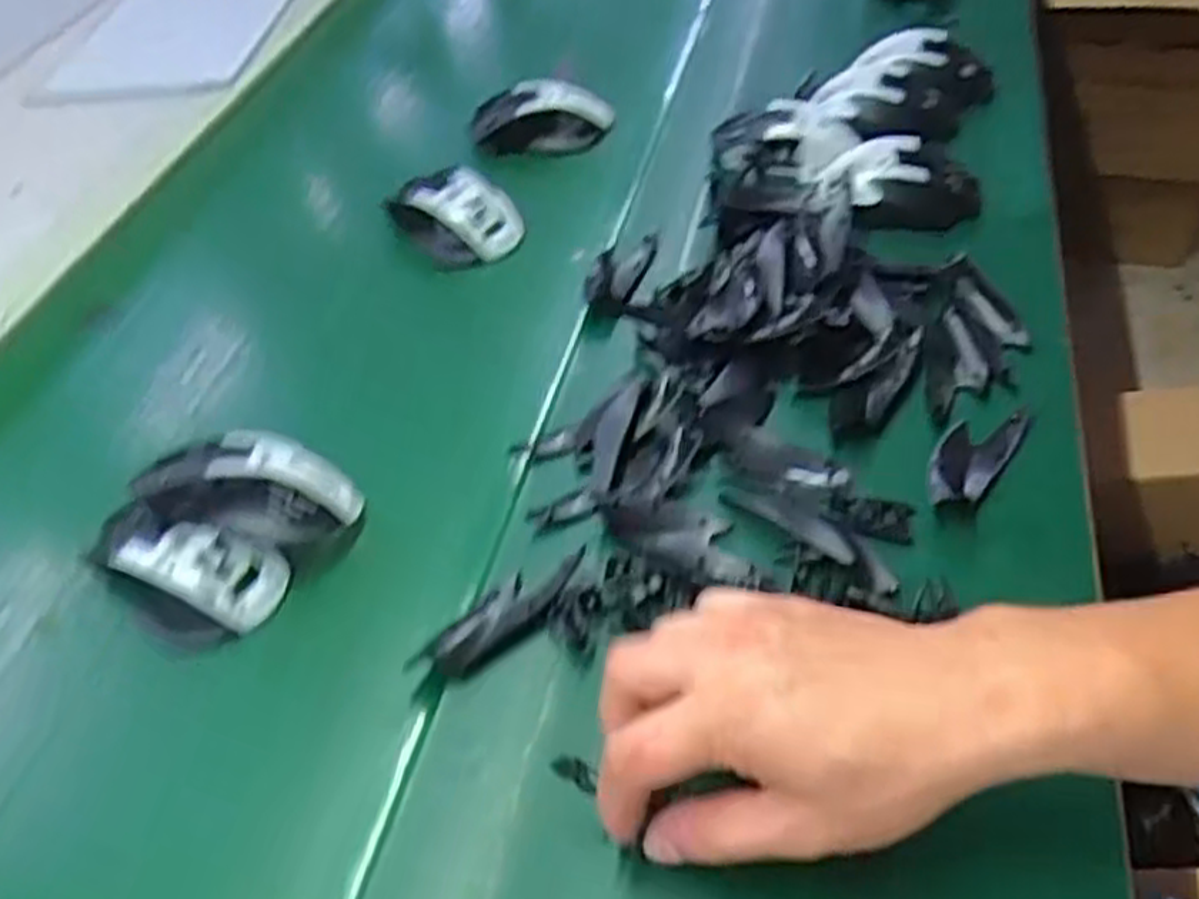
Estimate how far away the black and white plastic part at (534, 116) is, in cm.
83.6
